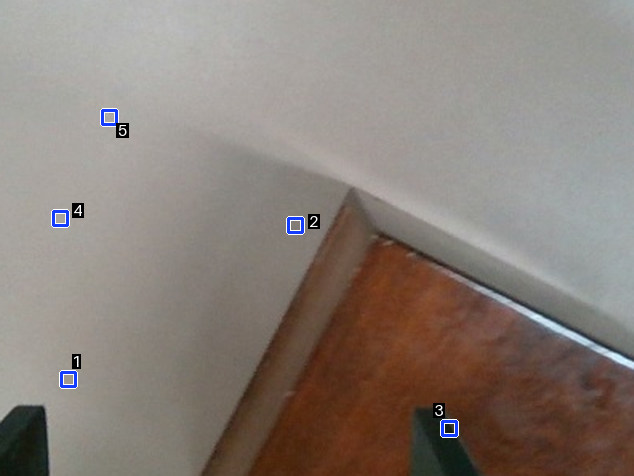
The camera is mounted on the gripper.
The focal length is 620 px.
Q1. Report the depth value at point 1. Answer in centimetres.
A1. Depth: 60.6 centimeters.

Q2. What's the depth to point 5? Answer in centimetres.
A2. About 55.7 centimeters from the camera.

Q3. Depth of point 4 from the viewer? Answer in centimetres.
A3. Point 4 sits about 57.5 centimeters away.

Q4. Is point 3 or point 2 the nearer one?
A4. I'd say point 3.

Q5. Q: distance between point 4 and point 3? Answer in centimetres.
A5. About 49.5 centimeters.

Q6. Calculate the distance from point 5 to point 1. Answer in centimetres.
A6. About 26.2 centimeters.

